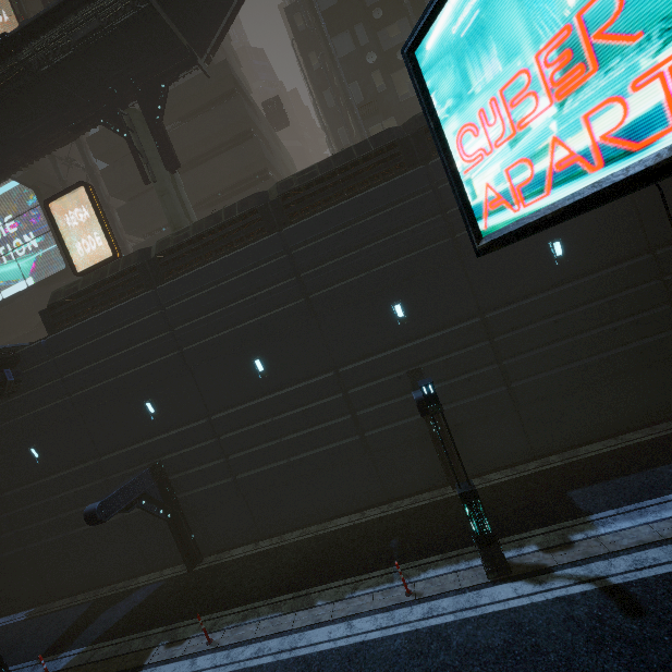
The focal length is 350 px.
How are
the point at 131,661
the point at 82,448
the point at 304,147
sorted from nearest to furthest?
the point at 131,661
the point at 82,448
the point at 304,147

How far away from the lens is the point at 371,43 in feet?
71.4

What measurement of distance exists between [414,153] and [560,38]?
13.0 metres

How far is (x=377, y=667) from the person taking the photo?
7974 mm

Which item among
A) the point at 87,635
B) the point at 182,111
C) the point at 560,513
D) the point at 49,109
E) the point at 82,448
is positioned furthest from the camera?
the point at 182,111

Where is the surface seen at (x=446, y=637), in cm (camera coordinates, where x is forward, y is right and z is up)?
(802, 256, -703)

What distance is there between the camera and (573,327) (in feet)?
41.2

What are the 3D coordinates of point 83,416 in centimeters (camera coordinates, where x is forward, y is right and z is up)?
(1619, -1170, -374)

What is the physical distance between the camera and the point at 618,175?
1584 millimetres

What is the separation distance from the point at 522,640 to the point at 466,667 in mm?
1307

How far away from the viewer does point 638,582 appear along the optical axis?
24.8ft

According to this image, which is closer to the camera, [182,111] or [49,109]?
[49,109]

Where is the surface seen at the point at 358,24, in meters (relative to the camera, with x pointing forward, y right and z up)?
(21.87, 1.43, 19.34)

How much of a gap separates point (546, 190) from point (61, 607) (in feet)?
80.5

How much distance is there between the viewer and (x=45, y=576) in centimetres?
1743

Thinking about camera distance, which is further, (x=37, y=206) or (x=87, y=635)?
(x=37, y=206)

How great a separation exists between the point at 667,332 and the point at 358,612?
13.8 m

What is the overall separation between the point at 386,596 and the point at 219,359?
1038cm

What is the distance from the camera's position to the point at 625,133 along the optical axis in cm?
152

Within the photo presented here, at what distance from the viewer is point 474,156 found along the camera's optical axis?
7.31ft

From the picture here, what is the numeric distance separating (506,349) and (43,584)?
24719mm

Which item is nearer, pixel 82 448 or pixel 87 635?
pixel 87 635

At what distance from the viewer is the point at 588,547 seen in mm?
8815
